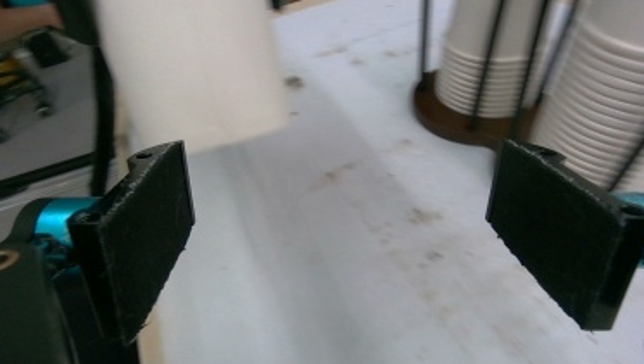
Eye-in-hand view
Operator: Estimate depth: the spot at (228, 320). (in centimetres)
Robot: 21.3 cm
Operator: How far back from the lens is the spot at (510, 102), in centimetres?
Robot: 28.3 cm
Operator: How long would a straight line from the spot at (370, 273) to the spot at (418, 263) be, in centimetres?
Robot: 2.9 cm
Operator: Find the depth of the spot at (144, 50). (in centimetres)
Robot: 12.2 cm
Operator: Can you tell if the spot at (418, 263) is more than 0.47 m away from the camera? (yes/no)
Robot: No
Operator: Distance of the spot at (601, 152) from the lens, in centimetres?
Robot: 20.3 cm
